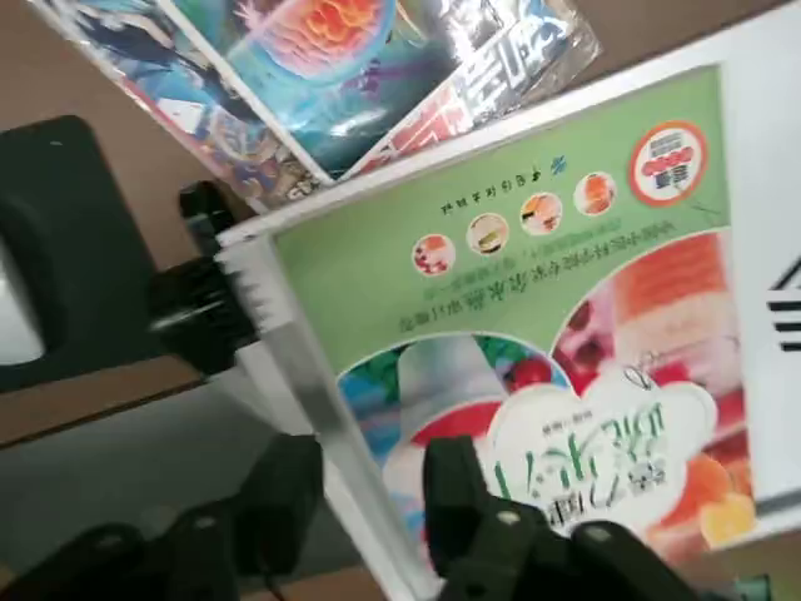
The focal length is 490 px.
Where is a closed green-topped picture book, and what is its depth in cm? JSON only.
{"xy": [502, 237], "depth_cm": 18.4}
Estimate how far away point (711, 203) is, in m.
0.187
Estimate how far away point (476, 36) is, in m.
0.269
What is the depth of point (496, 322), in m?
0.195
